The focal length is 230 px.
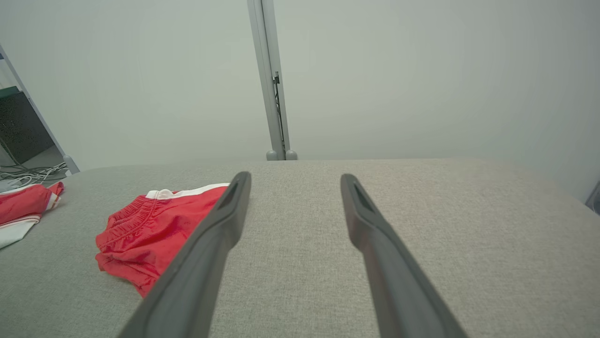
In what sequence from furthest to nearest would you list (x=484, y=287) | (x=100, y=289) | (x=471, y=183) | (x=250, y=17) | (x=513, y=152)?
(x=513, y=152) → (x=250, y=17) → (x=471, y=183) → (x=100, y=289) → (x=484, y=287)

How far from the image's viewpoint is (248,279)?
9.71 inches

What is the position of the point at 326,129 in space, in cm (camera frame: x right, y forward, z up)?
(9.1, 72.4, 11.7)

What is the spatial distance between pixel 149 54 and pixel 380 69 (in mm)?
688

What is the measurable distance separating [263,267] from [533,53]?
2.536 ft

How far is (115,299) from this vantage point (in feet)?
0.795

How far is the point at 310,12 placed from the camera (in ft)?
1.864

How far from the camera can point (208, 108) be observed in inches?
29.53

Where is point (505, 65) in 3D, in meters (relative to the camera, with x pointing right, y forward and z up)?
(0.523, 0.549, 0.252)

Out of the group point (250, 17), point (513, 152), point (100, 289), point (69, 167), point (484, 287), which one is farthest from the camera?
point (69, 167)

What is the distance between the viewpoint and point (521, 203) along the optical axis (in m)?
0.307

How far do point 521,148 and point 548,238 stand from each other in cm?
54.9

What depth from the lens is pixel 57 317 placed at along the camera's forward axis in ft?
0.755

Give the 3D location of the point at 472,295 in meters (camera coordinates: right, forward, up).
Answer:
(0.168, 0.211, -0.125)

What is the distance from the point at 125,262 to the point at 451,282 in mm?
351

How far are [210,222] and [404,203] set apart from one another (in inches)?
12.21

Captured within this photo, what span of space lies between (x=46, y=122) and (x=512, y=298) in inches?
57.09

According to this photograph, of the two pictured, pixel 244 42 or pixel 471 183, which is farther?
pixel 244 42

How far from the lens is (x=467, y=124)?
641 millimetres

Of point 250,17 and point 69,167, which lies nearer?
point 250,17

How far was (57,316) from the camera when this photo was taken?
9.09 inches

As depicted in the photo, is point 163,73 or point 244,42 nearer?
point 244,42

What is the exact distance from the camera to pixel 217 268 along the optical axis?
2.71 inches
